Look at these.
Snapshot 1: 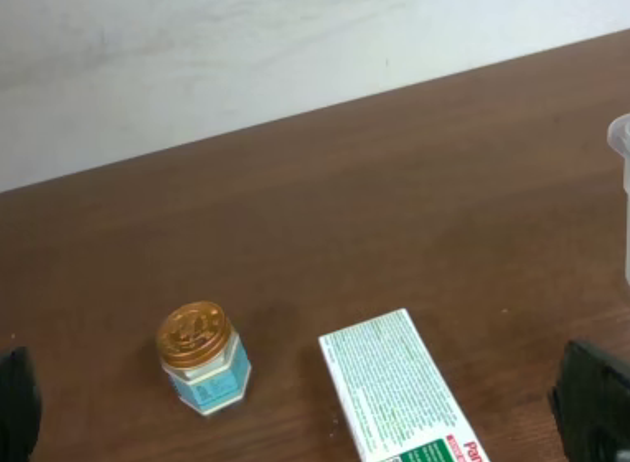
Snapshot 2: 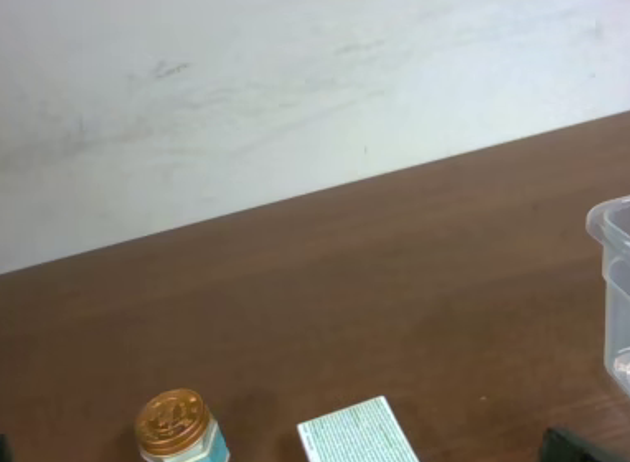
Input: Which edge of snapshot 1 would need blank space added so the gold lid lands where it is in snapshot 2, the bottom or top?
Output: top
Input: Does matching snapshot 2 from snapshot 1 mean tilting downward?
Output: no
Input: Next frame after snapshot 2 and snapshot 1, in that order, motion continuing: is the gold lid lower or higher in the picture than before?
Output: higher
